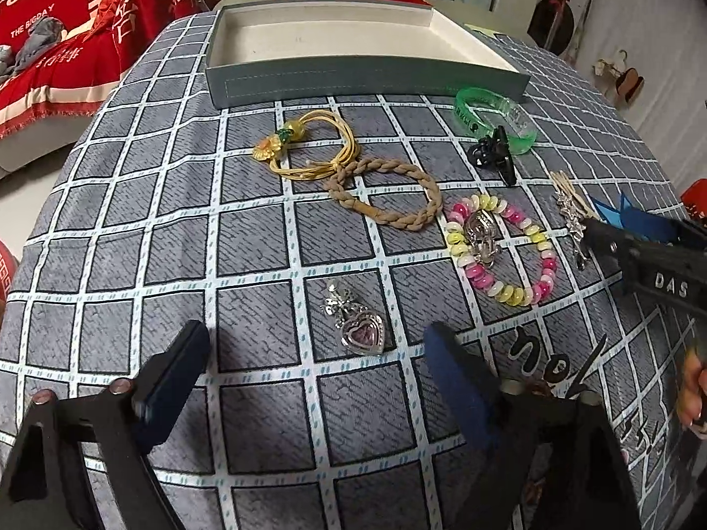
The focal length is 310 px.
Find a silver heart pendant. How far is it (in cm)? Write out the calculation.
Location: (362, 330)
Endpoints: (342, 332), (384, 332)
Span in the image = 384 − 342 = 42 px
True span ≈ 1.7 cm
Depth = focal length × true span ÷ span in the image = 310 × 1.7 ÷ 42 = 12.5 cm
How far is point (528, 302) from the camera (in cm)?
12.1
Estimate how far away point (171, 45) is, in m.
0.278
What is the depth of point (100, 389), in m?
0.101
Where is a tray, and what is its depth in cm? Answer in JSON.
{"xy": [278, 49], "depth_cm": 25.7}
